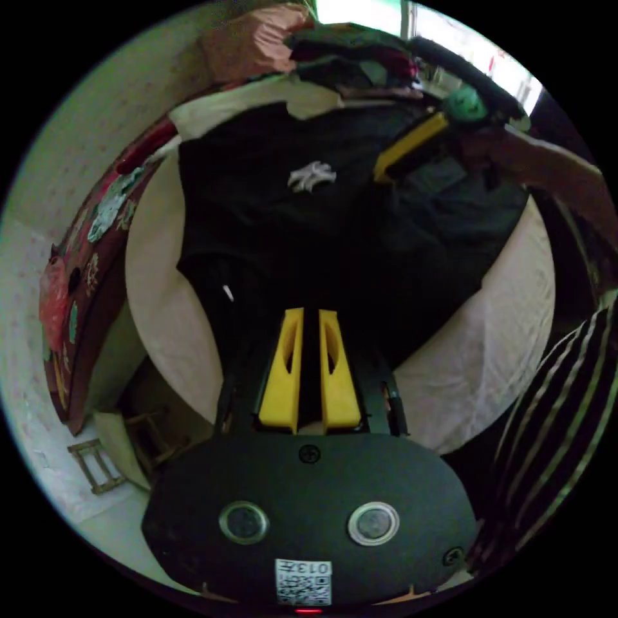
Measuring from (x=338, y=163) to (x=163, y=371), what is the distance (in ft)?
1.415

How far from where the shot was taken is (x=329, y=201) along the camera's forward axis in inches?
8.87

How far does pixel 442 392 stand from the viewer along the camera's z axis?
17.1cm

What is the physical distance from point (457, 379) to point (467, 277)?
13.6 centimetres

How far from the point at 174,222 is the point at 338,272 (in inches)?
12.53

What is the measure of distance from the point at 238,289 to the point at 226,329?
5.0cm

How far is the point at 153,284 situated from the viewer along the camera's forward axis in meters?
0.229

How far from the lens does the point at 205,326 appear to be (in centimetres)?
20.7

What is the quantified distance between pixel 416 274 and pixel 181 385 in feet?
1.101

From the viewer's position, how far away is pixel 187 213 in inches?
9.46

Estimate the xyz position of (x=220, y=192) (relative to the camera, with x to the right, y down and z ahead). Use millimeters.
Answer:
(-149, -194, 228)

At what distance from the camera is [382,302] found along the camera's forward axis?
191 millimetres

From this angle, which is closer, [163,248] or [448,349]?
[448,349]

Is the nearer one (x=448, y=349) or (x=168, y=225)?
(x=448, y=349)

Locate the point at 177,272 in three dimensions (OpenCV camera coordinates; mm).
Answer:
(-210, -63, 228)

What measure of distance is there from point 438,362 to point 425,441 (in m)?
0.100

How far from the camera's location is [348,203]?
0.223 metres

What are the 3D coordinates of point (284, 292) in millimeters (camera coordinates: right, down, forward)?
(-32, -24, 201)

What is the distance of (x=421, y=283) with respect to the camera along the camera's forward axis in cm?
18.9

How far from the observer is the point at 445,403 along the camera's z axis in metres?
0.167
